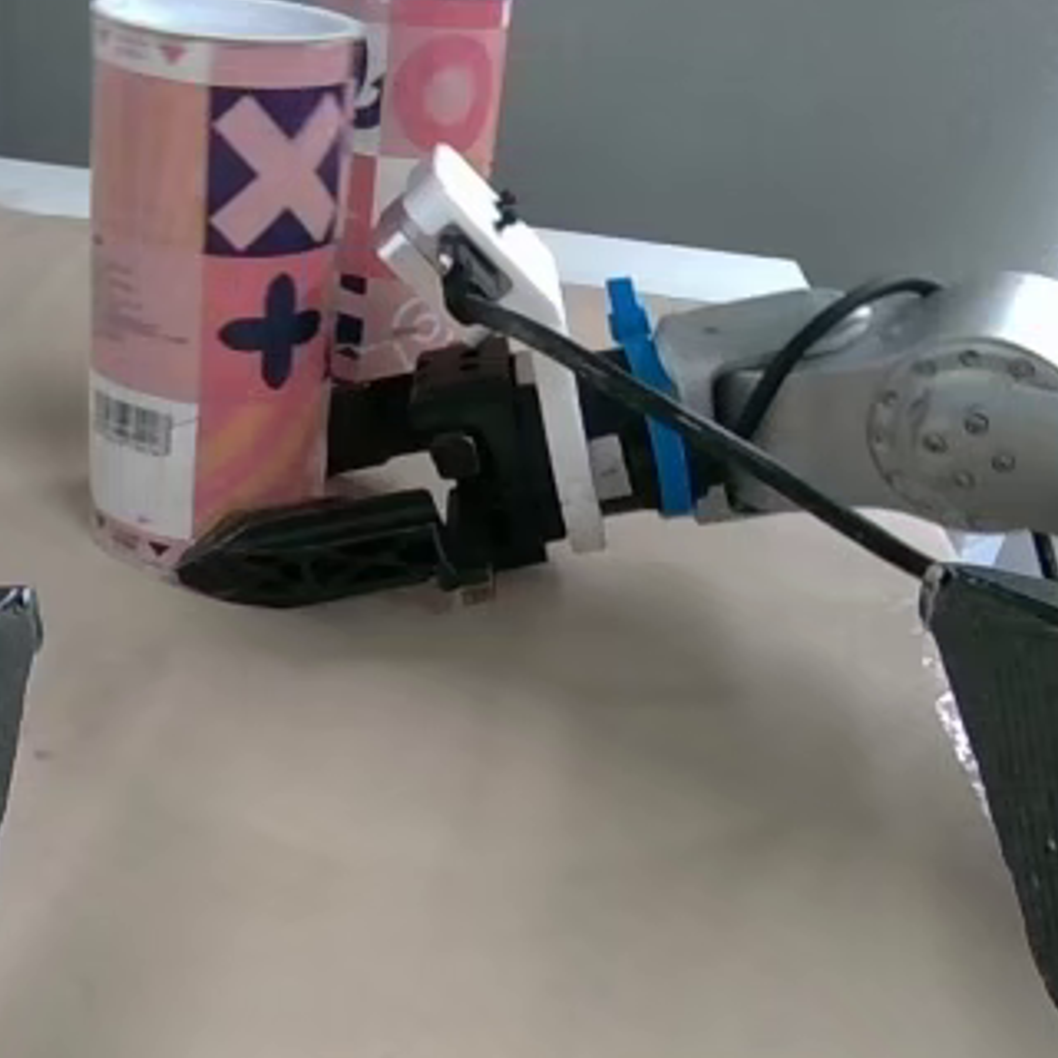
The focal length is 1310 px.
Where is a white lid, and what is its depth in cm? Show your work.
Pixel: (203, 14)
Opposite edges: (93, 4), (357, 30)
Size in the image = sqrt((357 - 93)^2 + (30 - 4)^2) = 265 px
True size: about 6.7 cm
Distance = focal length * true size / size in the image = 1310 * 6.7 / 265 = 33.1 cm
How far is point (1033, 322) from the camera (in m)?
0.312
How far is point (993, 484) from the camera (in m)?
0.317
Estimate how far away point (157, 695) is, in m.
0.318
